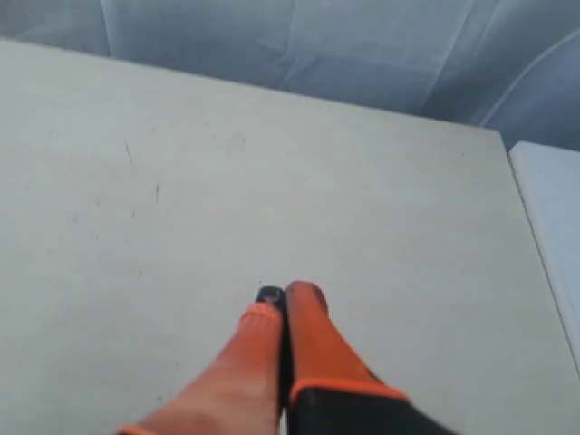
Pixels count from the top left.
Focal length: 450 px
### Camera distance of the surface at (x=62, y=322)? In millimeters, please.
The surface at (x=62, y=322) sits 393 millimeters from the camera.

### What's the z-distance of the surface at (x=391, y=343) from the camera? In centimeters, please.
The distance from the camera to the surface at (x=391, y=343) is 44.1 centimeters.

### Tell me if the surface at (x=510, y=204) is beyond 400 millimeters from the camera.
Yes

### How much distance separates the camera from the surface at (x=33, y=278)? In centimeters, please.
The surface at (x=33, y=278) appears at a camera distance of 40.9 centimeters.

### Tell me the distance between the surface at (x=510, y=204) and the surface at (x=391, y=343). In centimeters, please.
Between the surface at (x=510, y=204) and the surface at (x=391, y=343), the distance is 26.5 centimeters.

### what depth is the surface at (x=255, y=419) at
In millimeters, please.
The surface at (x=255, y=419) appears at a camera distance of 62 millimeters.

